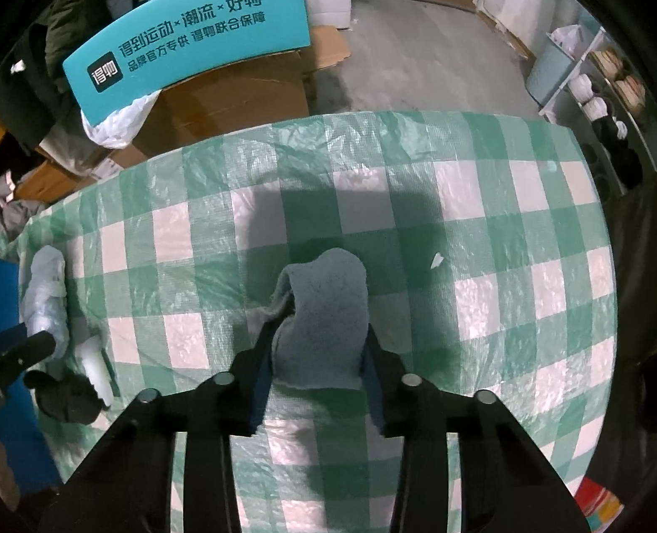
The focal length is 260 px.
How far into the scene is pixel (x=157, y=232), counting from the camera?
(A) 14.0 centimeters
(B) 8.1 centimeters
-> A
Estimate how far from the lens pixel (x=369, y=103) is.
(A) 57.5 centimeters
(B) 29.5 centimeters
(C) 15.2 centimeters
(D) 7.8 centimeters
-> A
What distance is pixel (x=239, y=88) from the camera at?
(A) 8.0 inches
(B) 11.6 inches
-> B
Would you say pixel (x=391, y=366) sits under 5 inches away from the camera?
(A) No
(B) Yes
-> B
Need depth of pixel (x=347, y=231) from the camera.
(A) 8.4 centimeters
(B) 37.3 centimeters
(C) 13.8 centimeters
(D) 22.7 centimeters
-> C
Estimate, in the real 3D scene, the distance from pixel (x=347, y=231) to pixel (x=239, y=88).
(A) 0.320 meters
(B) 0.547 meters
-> A
